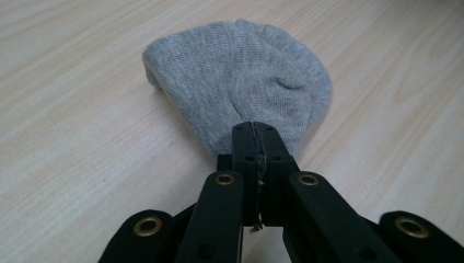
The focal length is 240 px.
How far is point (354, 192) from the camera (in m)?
0.113
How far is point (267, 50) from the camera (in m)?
0.110
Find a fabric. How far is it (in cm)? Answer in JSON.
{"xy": [241, 82], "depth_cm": 10.2}
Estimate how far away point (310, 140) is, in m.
0.119
